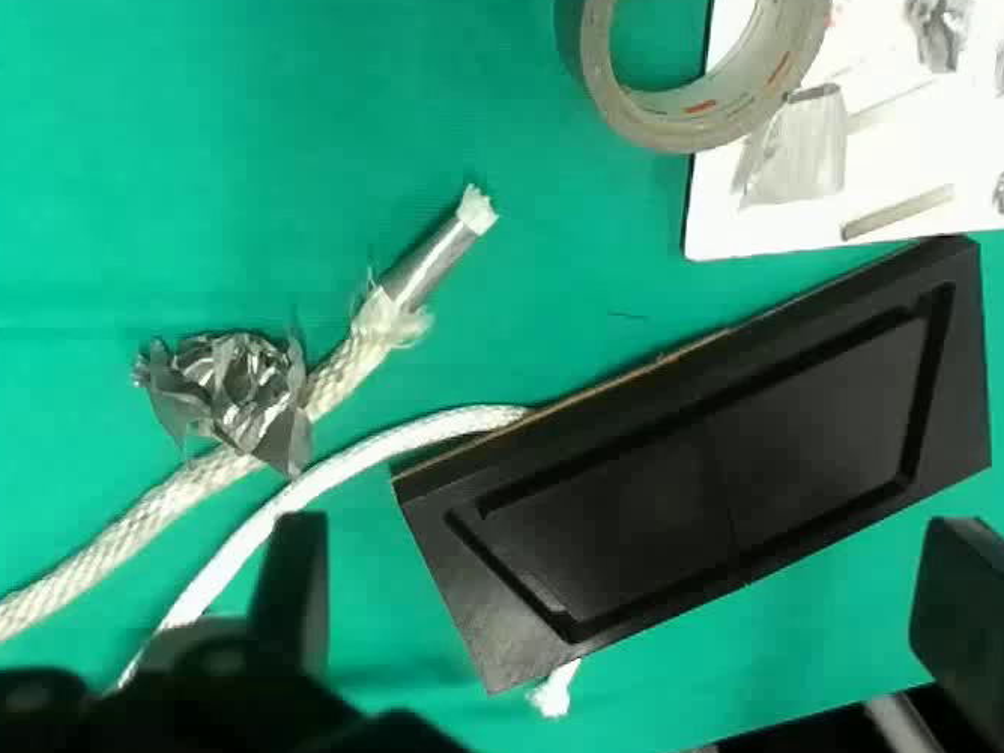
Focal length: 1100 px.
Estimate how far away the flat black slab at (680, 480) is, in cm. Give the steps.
Real span ≈ 30.9 cm
Opposite edges: (437, 590), (983, 345)
Apparent span = sqrt((983 - 437)^2 + (590 - 345)^2) = 598 px
Depth = focal length * real span / apparent span = 1100 * 30.9 / 598 = 56.8 cm
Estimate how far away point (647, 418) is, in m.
0.542
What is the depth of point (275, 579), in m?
0.136
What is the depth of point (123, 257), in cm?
47.0
